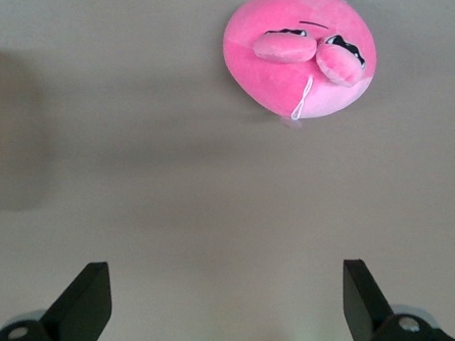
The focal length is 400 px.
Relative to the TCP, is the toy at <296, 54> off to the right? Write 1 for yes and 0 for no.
1

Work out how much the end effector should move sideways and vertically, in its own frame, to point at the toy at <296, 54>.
right: 0.055 metres, then up: 0.101 metres

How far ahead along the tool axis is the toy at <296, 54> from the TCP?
around 0.233 metres

